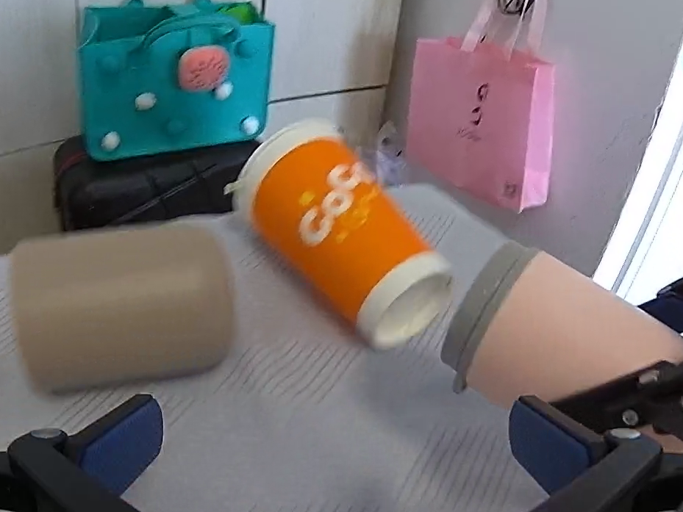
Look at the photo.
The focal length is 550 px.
**Two claims: the orange cup at (345,237) is to the left of the tan cup at (122,306), or the orange cup at (345,237) is to the right of the tan cup at (122,306), from the camera's view. Which direction appears in the false claim: right or left?**
left

**Is a small rightward camera yaw a good way to centre the black suitcase at (148,185)?**
no

**In a left-to-right scan of the image, is the pink bag at (482,128) met before or after the midpoint?**
after

**Which side of the tan cup at (122,306), right or left from the camera's view, is farther from the orange cup at (345,237) for a hand to reach in?**
left

